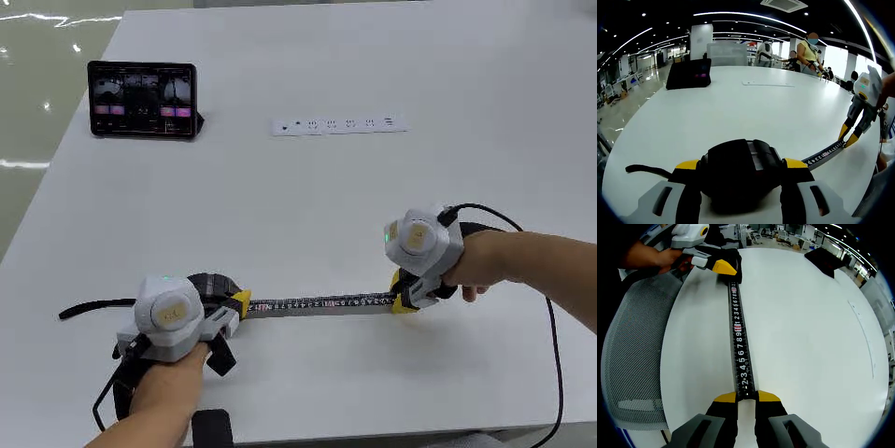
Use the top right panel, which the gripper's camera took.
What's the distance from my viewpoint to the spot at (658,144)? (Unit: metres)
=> 0.16 m.
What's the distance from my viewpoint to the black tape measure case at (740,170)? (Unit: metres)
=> 0.07 m.
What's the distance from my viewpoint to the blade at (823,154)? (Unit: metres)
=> 0.16 m.
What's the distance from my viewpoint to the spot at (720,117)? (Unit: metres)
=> 0.26 m.
